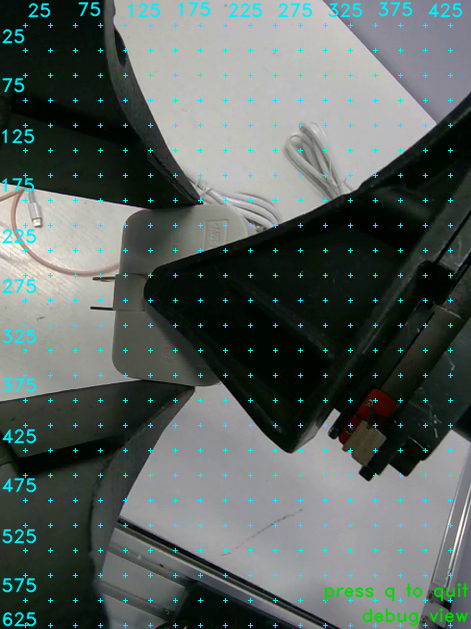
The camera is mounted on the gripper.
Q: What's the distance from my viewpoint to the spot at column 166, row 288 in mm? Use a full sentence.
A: In camera coordinates, the spot at column 166, row 288 has a depth of 130 mm.
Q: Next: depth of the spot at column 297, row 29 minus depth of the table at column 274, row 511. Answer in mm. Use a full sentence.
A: Seen from the camera, the spot at column 297, row 29 lies further off than the table at column 274, row 511 by about 120 mm.
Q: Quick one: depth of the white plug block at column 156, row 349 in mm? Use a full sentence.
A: In this image, the depth of the white plug block at column 156, row 349 is roughly 139 mm.
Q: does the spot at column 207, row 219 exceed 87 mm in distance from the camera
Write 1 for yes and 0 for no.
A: 1
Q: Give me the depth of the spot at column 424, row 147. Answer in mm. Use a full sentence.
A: The camera is separated from the spot at column 424, row 147 by 87 mm.
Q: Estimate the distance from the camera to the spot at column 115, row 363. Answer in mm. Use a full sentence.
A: Looking through the camera, the spot at column 115, row 363 is about 146 mm away.
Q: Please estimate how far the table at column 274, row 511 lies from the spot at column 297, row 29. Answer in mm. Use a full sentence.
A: The vector from the table at column 274, row 511 to the spot at column 297, row 29 has a length of 611 mm.
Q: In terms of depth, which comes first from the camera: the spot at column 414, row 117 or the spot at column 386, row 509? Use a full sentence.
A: Of the spot at column 414, row 117 and the spot at column 386, row 509, the camera is closer to the spot at column 386, row 509.
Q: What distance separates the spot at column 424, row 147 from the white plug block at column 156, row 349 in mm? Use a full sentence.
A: The actual distance between the spot at column 424, row 147 and the white plug block at column 156, row 349 is close to 102 mm.
